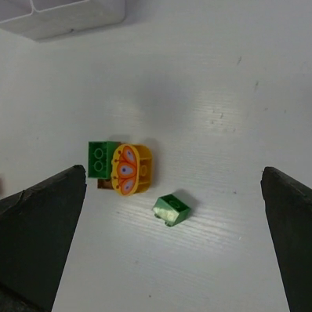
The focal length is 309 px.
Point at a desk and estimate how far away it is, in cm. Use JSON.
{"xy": [279, 66], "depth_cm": 33.7}
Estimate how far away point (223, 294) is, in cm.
35.0
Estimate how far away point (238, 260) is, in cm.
34.5
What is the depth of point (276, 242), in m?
0.127
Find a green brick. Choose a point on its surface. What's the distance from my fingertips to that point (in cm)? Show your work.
Where the fingertips would meet: at (172, 173), depth ≈ 14.9 cm
Green brick: at (171, 209), depth ≈ 34.7 cm
Ahead = object depth - fingertip depth = 34.7 - 14.9 = 19.8 cm
Right of the fingertips ≈ -0.7 cm
Down from the fingertips ≈ 6.5 cm
Total distance = √(ahead² + right² + down²) = √(19.8² + (-0.7)² + 6.5²) = 20.9 cm
